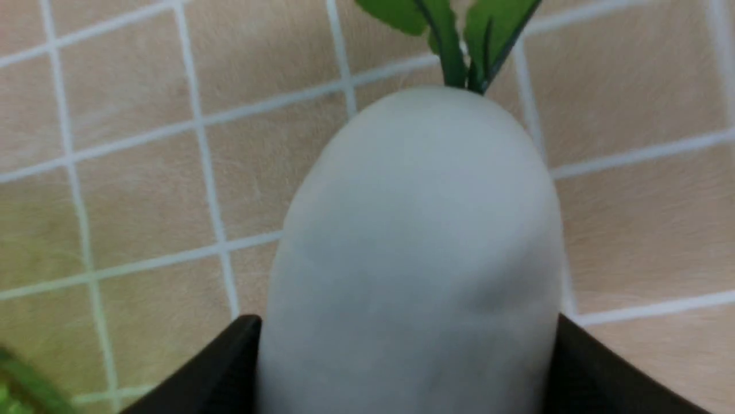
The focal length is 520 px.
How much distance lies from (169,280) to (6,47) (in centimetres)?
10.0

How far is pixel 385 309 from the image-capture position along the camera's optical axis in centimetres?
7.9

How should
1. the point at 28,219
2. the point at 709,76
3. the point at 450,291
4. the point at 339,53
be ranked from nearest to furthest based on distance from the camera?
the point at 450,291
the point at 709,76
the point at 339,53
the point at 28,219

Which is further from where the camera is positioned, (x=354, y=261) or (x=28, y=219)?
(x=28, y=219)

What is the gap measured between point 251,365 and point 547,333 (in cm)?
5.7

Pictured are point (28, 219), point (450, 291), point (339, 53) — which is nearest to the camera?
point (450, 291)

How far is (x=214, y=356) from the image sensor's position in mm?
95

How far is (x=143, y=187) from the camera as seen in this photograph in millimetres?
159

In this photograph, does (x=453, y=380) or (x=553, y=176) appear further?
(x=553, y=176)

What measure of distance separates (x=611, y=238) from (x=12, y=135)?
7.30 inches

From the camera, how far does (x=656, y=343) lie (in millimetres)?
124

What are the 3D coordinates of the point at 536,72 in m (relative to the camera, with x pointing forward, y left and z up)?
(0.132, -0.040, 0.036)

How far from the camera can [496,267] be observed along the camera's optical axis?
81 millimetres

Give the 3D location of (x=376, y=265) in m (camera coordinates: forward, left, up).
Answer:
(0.080, 0.000, -0.008)

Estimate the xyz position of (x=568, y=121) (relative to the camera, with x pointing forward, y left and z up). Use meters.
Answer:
(0.130, -0.047, 0.024)

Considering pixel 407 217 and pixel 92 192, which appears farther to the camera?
pixel 92 192

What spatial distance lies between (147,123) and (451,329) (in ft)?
0.402

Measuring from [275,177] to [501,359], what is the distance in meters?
0.088

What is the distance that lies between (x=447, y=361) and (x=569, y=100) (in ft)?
0.264

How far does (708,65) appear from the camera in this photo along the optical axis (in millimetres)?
123

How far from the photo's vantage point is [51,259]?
166 mm

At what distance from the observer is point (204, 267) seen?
0.153m

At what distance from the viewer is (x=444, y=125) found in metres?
0.087
